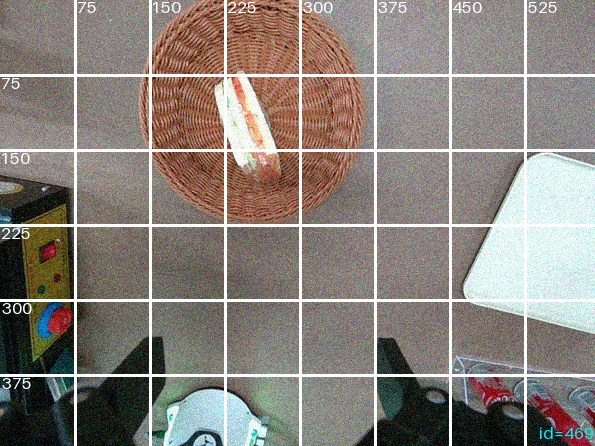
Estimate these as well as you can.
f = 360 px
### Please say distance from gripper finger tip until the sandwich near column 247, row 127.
322mm

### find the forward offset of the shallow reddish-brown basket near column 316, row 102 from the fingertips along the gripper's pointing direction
369mm

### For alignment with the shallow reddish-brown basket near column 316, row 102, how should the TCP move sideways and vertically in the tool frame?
37mm right / 167mm up

